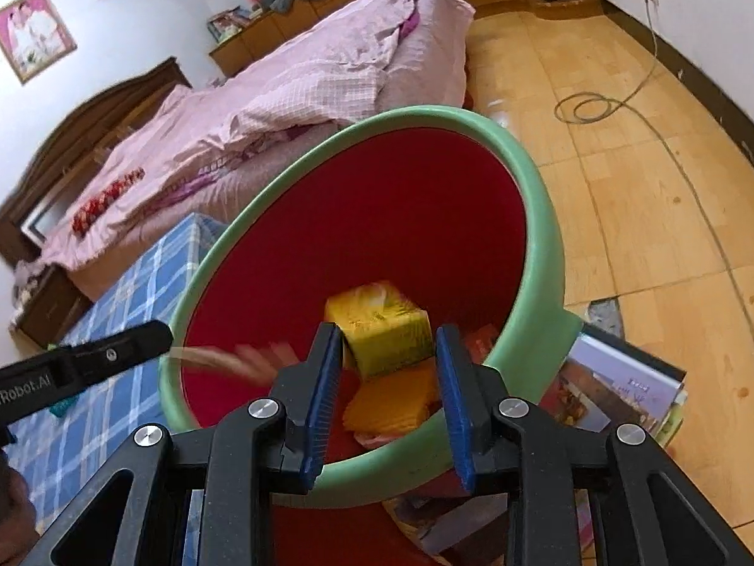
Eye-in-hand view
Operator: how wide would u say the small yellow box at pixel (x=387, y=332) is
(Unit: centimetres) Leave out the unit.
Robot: 2.6
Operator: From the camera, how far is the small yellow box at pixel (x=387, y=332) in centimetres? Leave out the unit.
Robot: 12.0
